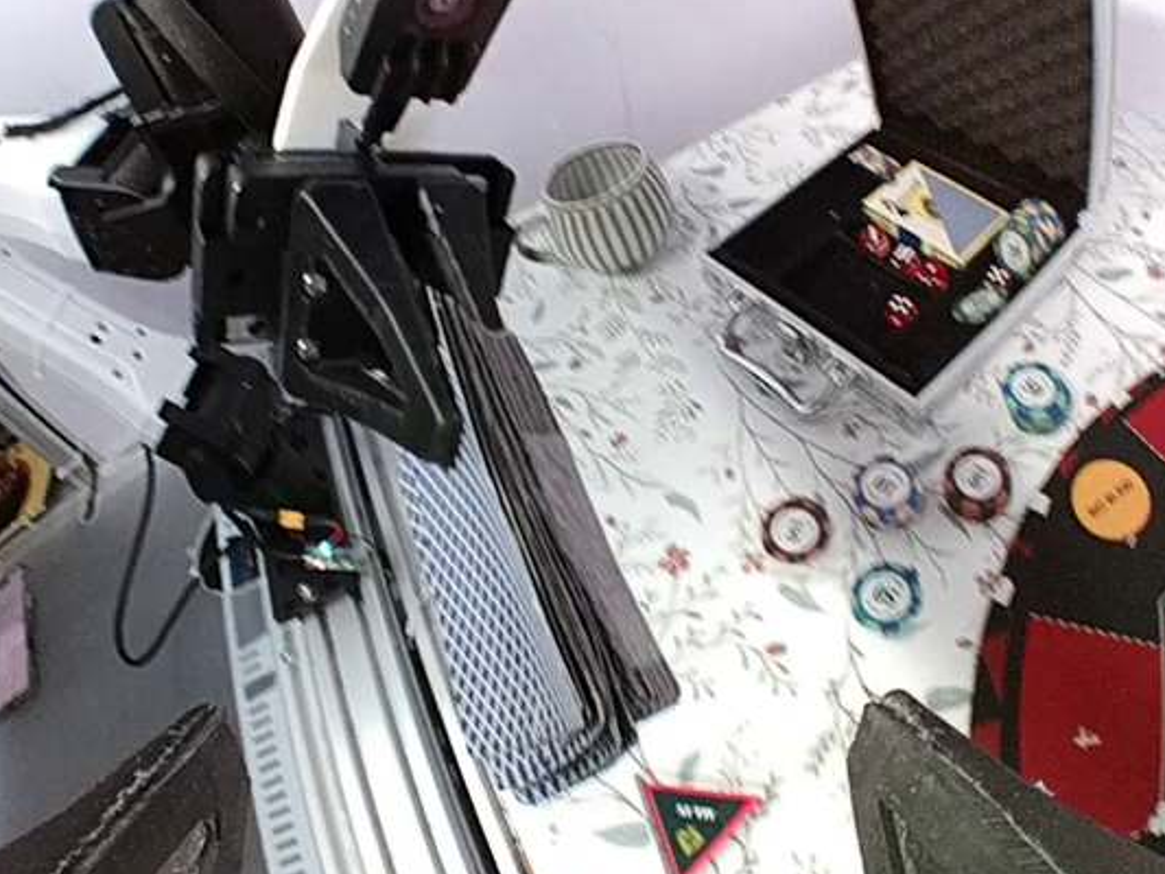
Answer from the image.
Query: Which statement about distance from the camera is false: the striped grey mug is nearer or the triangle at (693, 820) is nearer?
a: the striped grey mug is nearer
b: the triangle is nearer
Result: a: the striped grey mug is nearer
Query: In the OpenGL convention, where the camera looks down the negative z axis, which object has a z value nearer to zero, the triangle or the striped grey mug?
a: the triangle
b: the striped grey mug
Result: a: the triangle
